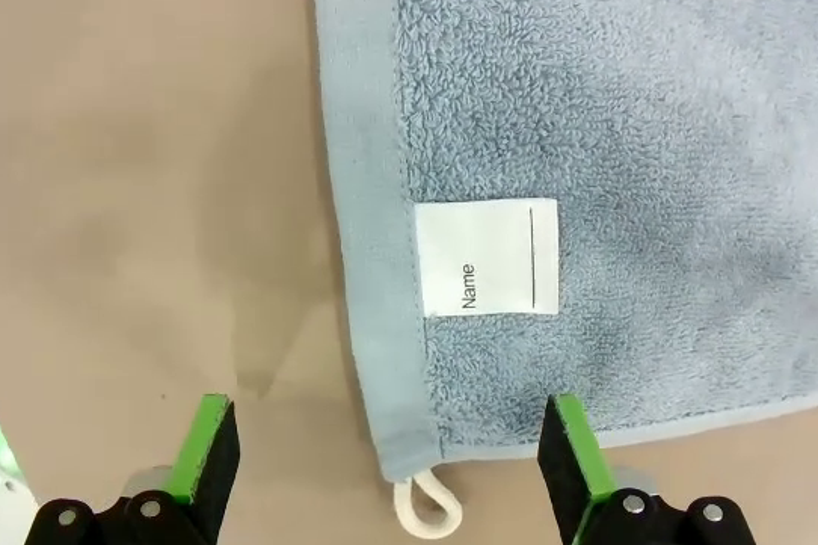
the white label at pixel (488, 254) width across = 35 mm
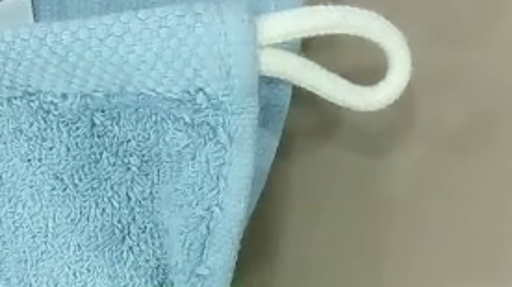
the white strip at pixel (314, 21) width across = 19 mm
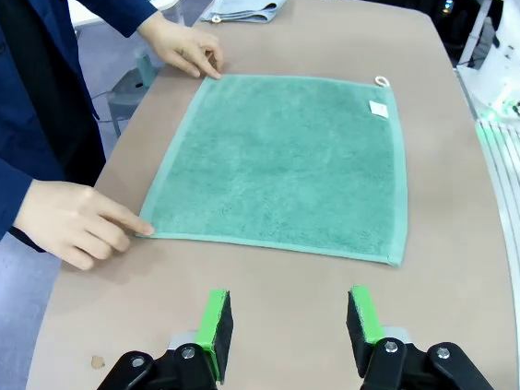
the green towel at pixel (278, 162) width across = 352 mm
